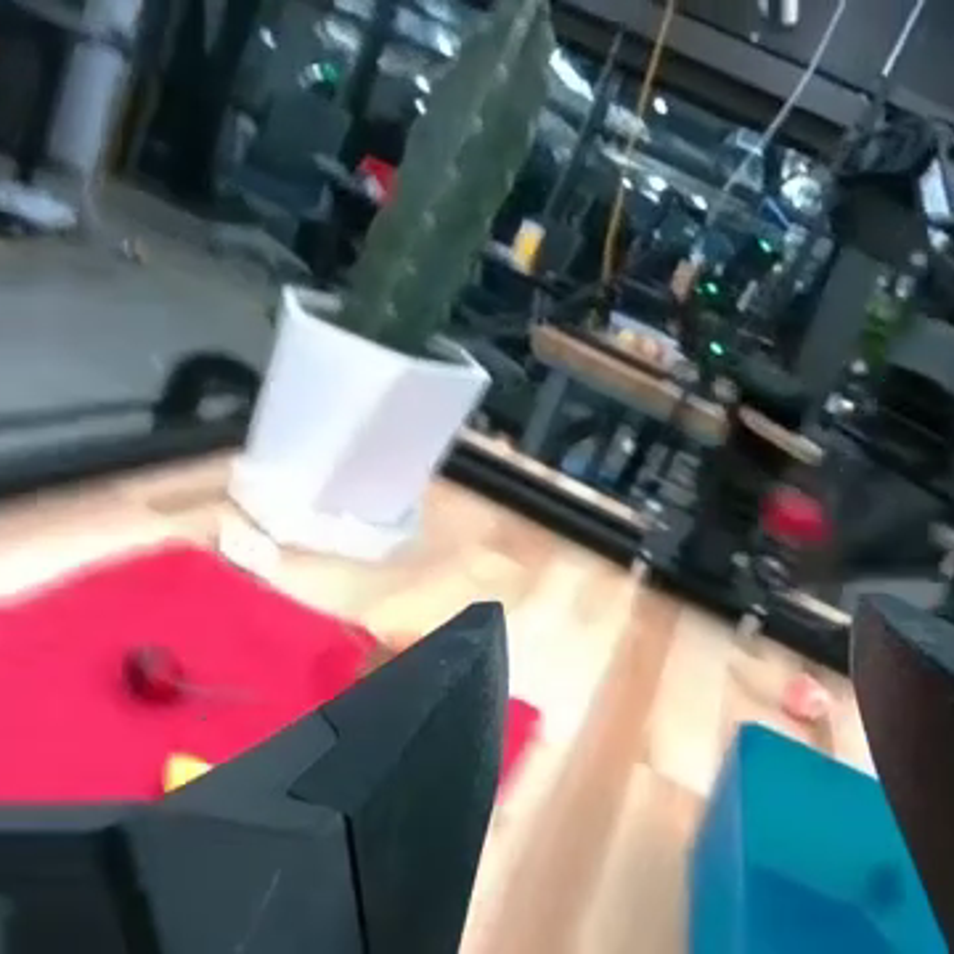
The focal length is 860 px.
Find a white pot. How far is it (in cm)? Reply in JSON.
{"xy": [361, 412], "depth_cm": 52.1}
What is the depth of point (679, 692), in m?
0.596
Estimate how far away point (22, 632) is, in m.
0.363
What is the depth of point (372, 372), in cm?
51.1
